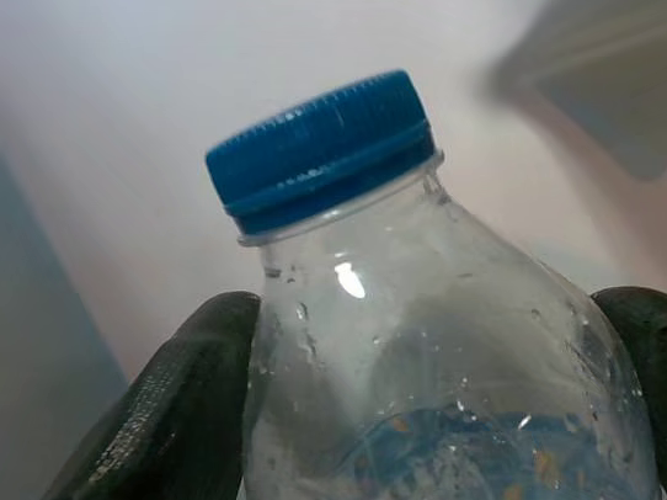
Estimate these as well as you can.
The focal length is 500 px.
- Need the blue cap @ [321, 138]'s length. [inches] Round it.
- Roughly 1 inch
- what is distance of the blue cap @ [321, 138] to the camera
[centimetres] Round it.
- Roughly 6 centimetres
